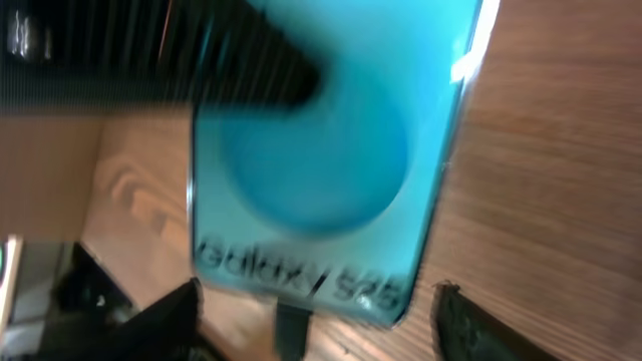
Input: Aligning with the phone at x=321, y=150. Lateral correction? Vertical correction? Roughly is fine. Reply in plain English.
Output: You point straight at the phone at x=321, y=150 after moving 1 mm right and 43 mm up.
Input: How much approach distance remains between the fingertips and the phone at x=321, y=150? Roughly is fine. Reply in plain English.
Output: Moving straight along its axis, the tool tip reaches the level of the phone at x=321, y=150 after 8 mm.
